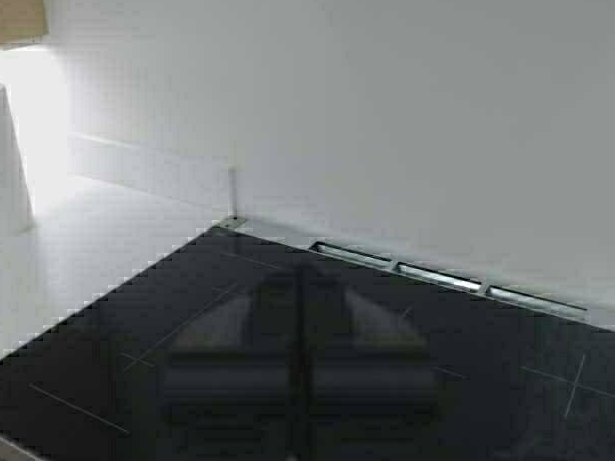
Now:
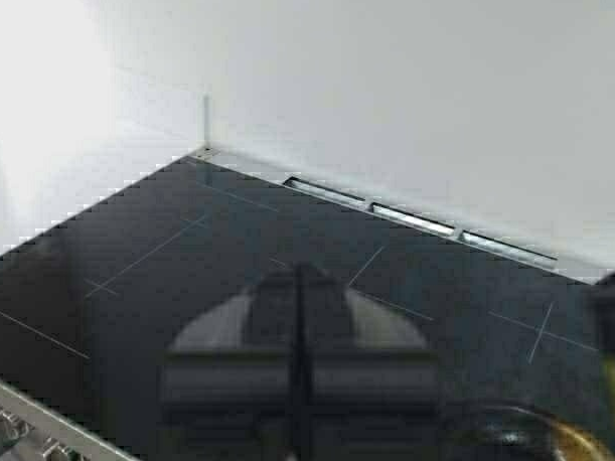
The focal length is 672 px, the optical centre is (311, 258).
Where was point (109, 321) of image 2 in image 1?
[146, 394]
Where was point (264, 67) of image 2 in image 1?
[285, 139]
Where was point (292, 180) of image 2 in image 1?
[319, 245]
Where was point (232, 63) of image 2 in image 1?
[254, 137]
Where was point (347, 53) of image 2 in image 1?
[364, 121]
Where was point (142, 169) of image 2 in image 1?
[173, 242]
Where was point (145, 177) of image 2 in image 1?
[177, 249]
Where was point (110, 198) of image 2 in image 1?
[144, 271]
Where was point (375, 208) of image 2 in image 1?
[400, 267]
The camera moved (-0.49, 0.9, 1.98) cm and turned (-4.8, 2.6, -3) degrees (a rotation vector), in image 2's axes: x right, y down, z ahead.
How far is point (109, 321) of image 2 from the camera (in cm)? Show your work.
Match in image 1: (146, 394)
Lens distortion: small
With the camera's turn undone = (146, 394) rotated by (4.8, -2.6, 3) degrees = (110, 328)
Disparity in y = 328 − 321 = 7 px, too small to triangulate
Estimated depth ≈ 71.3 cm
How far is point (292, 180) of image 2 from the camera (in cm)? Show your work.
Match in image 1: (319, 245)
Lens distortion: small
With the camera's turn undone = (319, 245) rotated by (4.8, -2.6, 3) degrees = (291, 188)
Disparity in y = 188 − 180 = 8 px, too small to triangulate
Estimated depth ≈ 102.8 cm
